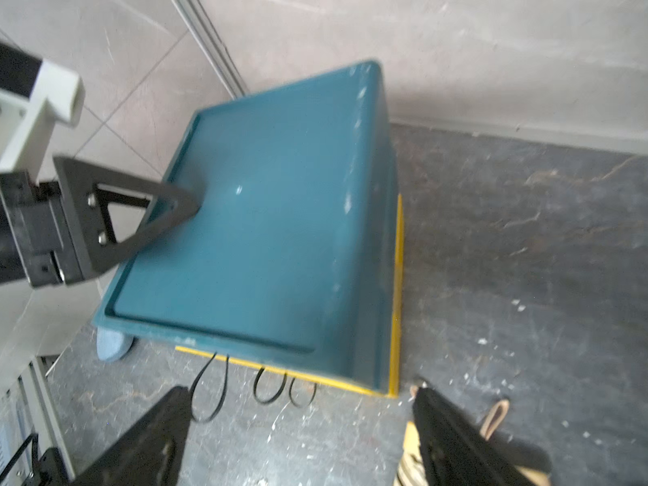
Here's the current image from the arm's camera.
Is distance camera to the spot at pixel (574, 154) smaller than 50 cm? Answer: yep
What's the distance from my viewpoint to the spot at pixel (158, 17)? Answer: It's 52.7 cm away.
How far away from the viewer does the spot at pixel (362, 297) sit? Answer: Roughly 14.9 cm from the viewpoint.
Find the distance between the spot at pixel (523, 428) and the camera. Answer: The spot at pixel (523, 428) sits about 26.3 cm away.
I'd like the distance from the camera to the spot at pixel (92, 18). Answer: Approximately 45.0 cm.
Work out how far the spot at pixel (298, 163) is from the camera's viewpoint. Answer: It's roughly 18.9 cm from the lens.
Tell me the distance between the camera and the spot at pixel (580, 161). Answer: Roughly 35.8 cm from the viewpoint.
